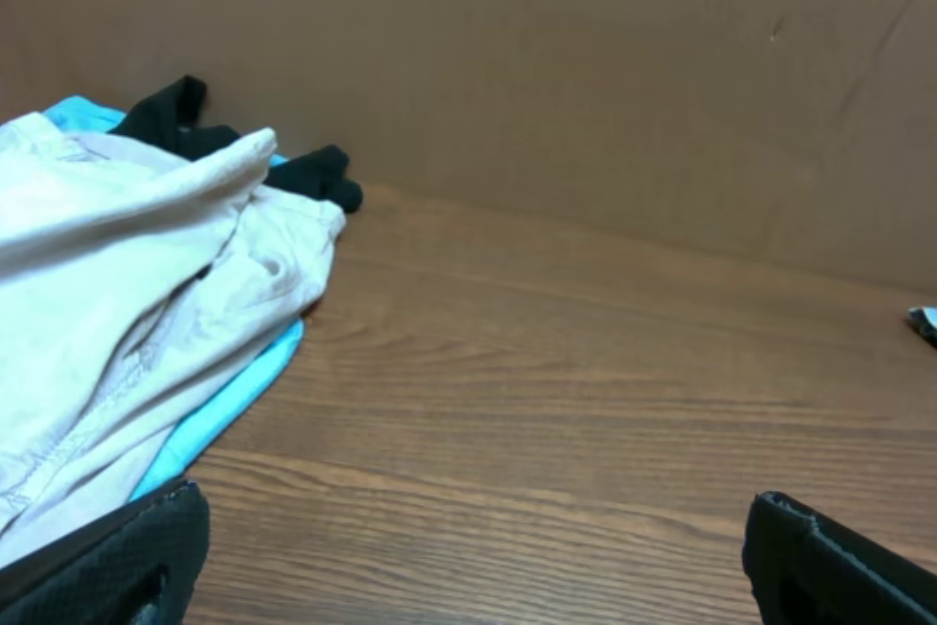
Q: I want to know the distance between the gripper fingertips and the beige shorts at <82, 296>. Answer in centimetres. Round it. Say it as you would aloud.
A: Twenty-seven centimetres
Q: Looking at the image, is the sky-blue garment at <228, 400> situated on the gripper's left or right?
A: Left
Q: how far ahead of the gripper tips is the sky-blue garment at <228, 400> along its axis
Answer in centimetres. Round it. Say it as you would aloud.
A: Eighteen centimetres
